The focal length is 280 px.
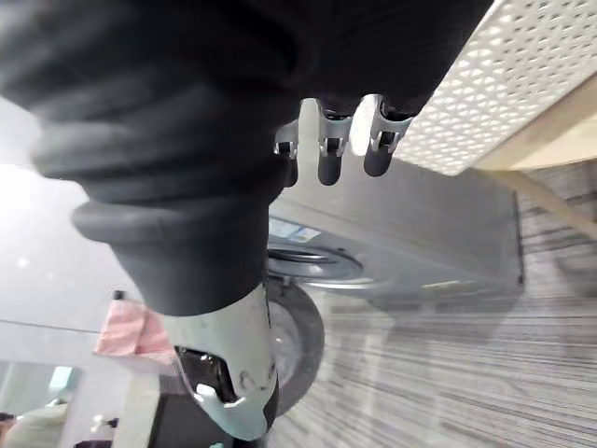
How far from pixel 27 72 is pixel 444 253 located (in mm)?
625

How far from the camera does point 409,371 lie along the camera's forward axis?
89.0cm

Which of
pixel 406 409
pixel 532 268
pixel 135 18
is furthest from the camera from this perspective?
pixel 406 409

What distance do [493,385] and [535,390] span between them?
9.0cm

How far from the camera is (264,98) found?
50 mm

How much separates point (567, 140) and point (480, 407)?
0.68 meters

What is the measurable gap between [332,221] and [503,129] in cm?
25.0

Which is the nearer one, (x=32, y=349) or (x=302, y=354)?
(x=302, y=354)

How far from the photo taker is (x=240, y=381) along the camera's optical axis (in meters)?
0.07

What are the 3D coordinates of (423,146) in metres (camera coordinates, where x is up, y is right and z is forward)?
(0.101, 0.153, 0.325)

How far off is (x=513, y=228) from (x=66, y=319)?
173.9 cm

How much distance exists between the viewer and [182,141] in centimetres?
4.6

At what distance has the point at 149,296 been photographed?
6.0 cm

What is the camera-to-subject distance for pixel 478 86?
0.876 feet

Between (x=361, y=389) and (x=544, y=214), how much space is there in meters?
0.82

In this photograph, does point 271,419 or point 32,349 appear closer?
point 271,419

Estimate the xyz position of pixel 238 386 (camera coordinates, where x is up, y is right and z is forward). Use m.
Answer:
(-0.038, -0.013, 0.069)

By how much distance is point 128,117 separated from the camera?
0.145 ft

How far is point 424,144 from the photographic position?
0.32m

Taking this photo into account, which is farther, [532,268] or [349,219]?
[532,268]

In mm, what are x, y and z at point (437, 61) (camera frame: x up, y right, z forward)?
(43, 36, 69)

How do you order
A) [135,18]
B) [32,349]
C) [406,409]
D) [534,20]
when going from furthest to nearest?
[32,349] → [406,409] → [534,20] → [135,18]

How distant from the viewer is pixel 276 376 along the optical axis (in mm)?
81
